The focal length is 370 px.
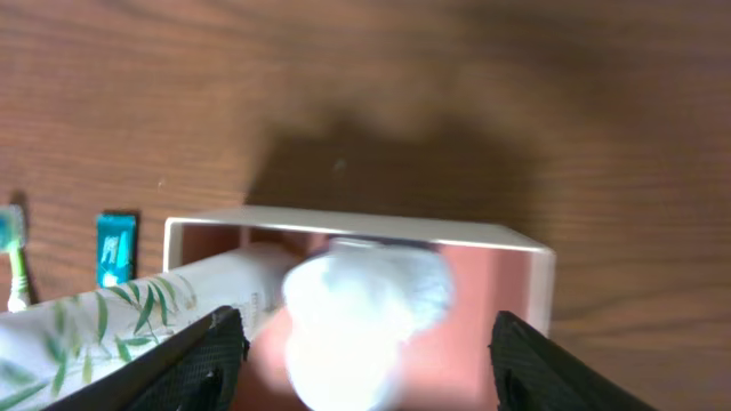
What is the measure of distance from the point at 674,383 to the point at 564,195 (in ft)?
0.493

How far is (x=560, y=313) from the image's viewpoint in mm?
259

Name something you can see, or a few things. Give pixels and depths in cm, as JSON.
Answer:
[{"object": "tube", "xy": [102, 314], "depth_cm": 10.0}]

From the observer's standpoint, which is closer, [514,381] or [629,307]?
[514,381]

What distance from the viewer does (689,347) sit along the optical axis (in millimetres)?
251

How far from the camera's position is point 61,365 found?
9.0 centimetres

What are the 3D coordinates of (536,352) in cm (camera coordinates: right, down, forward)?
(3.3, 2.9, 7.1)

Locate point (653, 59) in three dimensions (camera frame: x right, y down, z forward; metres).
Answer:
(0.192, -0.095, 0.241)

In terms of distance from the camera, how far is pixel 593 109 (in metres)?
0.247

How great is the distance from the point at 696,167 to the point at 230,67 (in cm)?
32.9

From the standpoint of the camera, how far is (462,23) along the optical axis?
0.253 meters

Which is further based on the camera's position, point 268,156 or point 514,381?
point 268,156

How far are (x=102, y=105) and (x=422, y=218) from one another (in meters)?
0.262

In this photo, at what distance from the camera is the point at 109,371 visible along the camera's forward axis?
103 mm

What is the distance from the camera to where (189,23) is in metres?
0.274

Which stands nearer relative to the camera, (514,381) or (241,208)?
(514,381)

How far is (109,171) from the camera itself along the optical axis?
0.290m

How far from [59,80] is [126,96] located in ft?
0.190
